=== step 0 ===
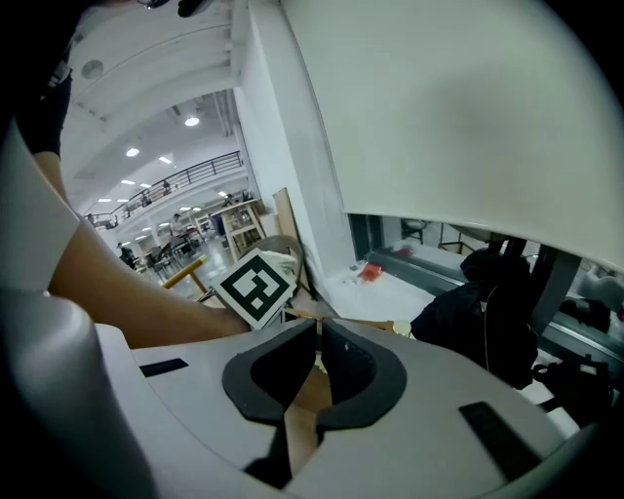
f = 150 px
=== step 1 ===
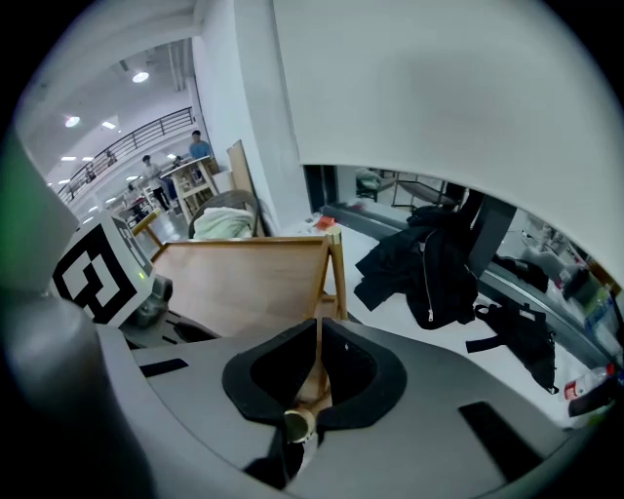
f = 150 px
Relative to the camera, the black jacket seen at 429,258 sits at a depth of forty-two centimetres.
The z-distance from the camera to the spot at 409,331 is thirty-seven centimetres.
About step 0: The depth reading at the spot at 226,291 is twelve centimetres.
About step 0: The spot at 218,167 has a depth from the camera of four hundred eighty-five centimetres.
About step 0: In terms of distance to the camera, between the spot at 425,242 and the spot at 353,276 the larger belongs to the spot at 425,242.
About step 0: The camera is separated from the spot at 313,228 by seventy-nine centimetres.
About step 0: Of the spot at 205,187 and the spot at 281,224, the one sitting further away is the spot at 205,187.
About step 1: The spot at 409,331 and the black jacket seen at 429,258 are twenty-four centimetres apart.
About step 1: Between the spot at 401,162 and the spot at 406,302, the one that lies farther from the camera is the spot at 406,302.
